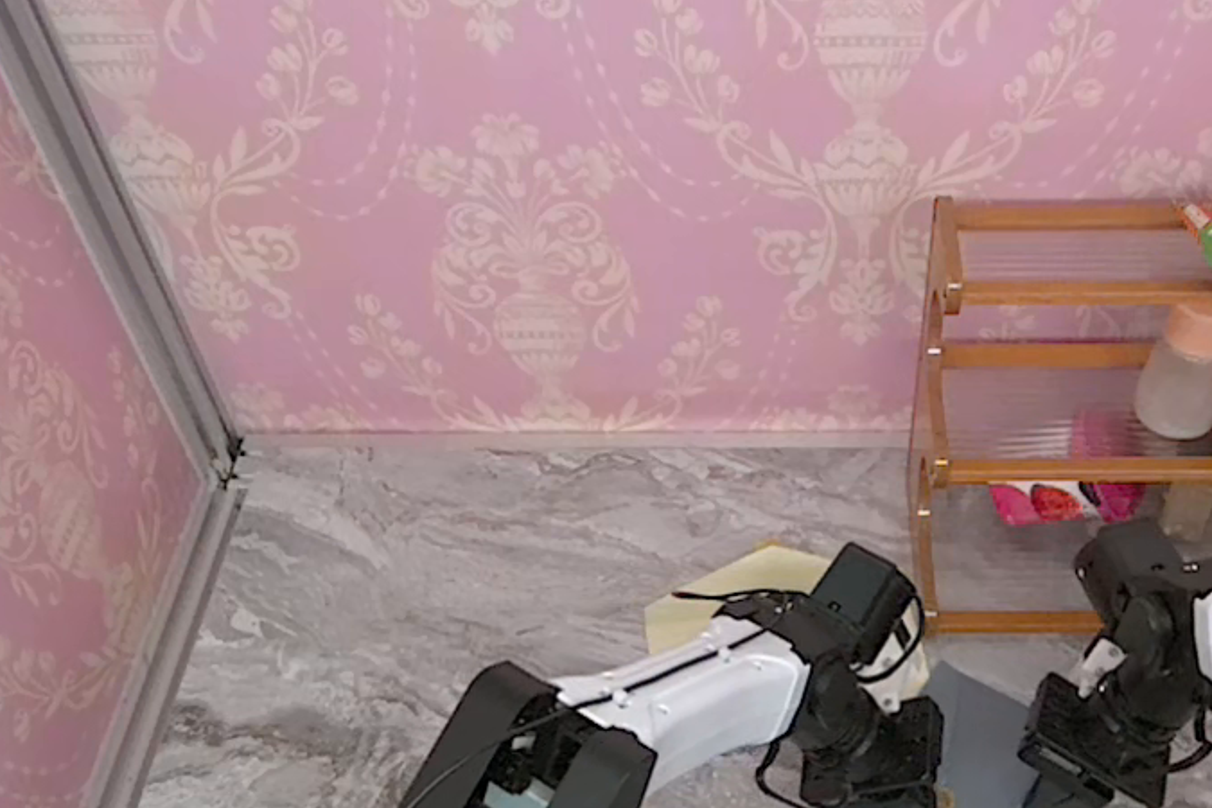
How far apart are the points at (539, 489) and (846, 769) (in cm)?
45.3
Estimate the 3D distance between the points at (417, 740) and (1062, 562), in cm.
55.0
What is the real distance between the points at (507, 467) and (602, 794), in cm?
68.7
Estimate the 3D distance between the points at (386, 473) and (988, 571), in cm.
54.7
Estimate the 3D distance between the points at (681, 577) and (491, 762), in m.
0.542
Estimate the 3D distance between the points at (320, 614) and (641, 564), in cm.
26.8
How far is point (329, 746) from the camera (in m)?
1.028
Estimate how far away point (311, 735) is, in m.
1.034
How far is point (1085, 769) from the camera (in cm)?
88.5
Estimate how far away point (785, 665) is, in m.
0.732
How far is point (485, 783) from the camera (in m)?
0.591
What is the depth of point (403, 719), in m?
1.043
